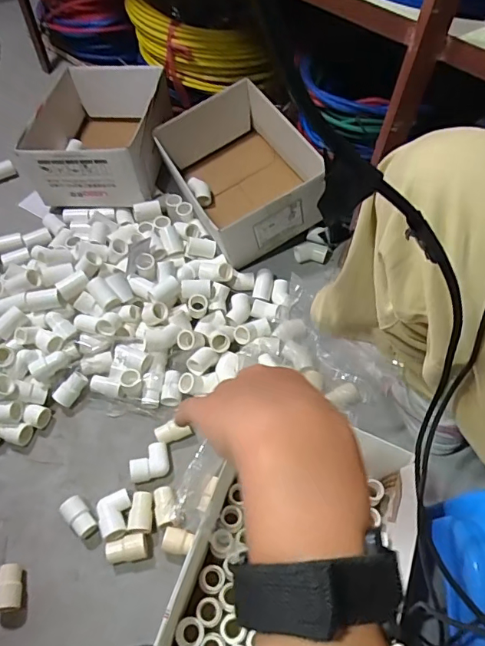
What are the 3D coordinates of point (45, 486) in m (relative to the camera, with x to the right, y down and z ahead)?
(-0.275, 0.228, 0.665)

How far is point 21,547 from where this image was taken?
0.619m

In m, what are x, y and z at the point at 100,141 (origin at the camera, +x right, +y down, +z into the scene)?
(-0.335, -0.427, 1.121)

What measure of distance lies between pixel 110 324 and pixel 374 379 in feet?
1.346

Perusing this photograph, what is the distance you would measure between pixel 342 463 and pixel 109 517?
52.0cm

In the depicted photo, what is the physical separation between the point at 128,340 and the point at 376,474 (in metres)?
0.417

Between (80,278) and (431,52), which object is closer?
(431,52)

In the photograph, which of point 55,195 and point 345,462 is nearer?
point 345,462

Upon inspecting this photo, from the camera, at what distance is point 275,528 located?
6.88 inches

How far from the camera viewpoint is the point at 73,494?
2.161ft

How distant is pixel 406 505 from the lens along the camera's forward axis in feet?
1.889

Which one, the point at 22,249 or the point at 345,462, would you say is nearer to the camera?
the point at 345,462

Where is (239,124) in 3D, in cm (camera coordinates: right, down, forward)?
(-0.7, -40.6, 97.7)

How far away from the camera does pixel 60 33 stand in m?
1.156

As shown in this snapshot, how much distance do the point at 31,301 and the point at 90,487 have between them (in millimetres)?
301

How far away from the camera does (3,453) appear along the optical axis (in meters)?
0.684

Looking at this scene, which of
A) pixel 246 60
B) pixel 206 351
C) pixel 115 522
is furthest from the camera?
pixel 246 60

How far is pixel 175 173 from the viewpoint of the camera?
87.6cm

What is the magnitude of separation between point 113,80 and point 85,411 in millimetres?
722

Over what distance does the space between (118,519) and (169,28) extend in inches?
35.53

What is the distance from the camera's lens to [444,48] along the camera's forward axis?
20.64 inches

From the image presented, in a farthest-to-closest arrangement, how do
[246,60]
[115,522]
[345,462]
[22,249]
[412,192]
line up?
[246,60], [22,249], [115,522], [412,192], [345,462]

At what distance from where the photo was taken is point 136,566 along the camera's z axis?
612mm
